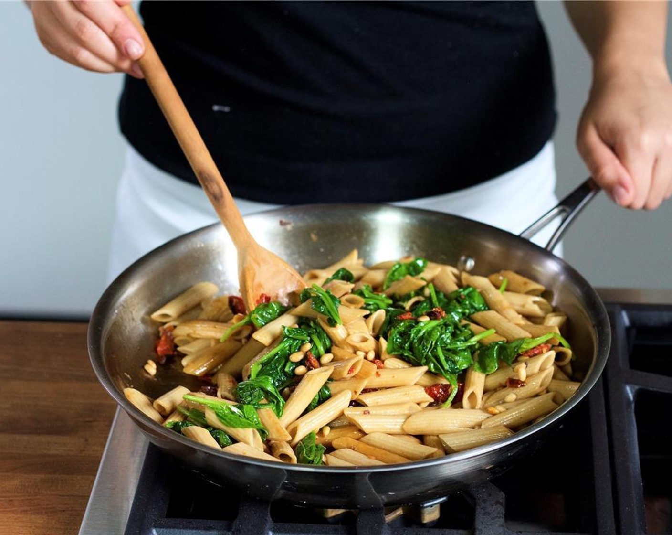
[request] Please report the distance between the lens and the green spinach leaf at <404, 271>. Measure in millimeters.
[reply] 816 mm from the camera.
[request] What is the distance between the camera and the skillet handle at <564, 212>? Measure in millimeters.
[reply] Estimated at 820 mm.
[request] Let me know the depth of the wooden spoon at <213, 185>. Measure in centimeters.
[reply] Roughly 76.7 cm.
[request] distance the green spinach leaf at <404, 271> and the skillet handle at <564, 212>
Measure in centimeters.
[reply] Best guess: 10.9 cm.
